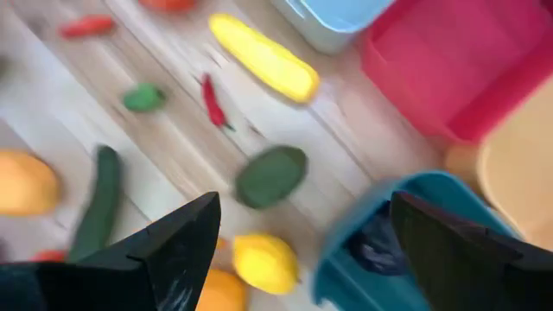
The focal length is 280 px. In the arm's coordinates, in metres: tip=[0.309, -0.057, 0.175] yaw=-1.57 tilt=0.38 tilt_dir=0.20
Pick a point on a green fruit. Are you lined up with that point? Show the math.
Green fruit: at (271, 176)
Going straight down, the gripper lands at: (304, 180)
Gap right in the picture ≈ -0.029 m
Gap up in the picture ≈ 0.003 m
Picture right, in the arm's axes = (cos(yaw), sin(yaw)) = (cos(-1.57), sin(-1.57)) = (0.001, -1.000)
Picture up, in the arm's axes = (-sin(yaw), cos(yaw)) = (1.000, 0.001)
Move = gap right × picture right + gap up × picture up = -0.029 × (0.001, -1.000) + 0.003 × (1.000, 0.001) = (0.003, 0.029) m
Goal = tip + move = (0.309, -0.057) + (0.003, 0.029) = (0.312, -0.028) m
Length of the move = √(0.003² + 0.029²) = 0.029 m
Lined up (within 0.02 m)? 0.029 ≥ 0.02, so no
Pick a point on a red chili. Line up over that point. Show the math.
Red chili: at (218, 117)
Going straight down, the gripper lands at: (304, 180)
Gap right in the picture ≈ -0.085 m
Gap up in the picture ≈ 0.060 m
Picture right, in the arm's axes = (cos(yaw), sin(yaw)) = (cos(-1.57), sin(-1.57)) = (0.001, -1.000)
Picture up, in the arm's axes = (-sin(yaw), cos(yaw)) = (1.000, 0.001)
Move = gap right × picture right + gap up × picture up = -0.085 × (0.001, -1.000) + 0.060 × (1.000, 0.001) = (0.060, 0.085) m
Goal = tip + move = (0.309, -0.057) + (0.060, 0.085) = (0.369, 0.028) m
Length of the move = √(0.060² + 0.085²) = 0.104 m
Lined up already (within 0.02 m)? 0.104 ≥ 0.02, so no
